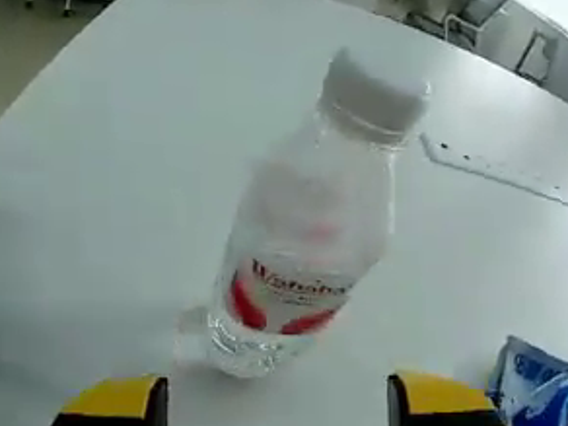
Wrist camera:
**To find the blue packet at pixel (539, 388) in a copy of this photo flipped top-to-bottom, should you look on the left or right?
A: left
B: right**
B: right

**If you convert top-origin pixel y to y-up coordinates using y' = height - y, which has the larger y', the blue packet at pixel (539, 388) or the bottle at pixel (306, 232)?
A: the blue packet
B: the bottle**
B: the bottle

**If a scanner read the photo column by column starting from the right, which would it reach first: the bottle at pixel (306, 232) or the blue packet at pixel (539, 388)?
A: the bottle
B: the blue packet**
B: the blue packet

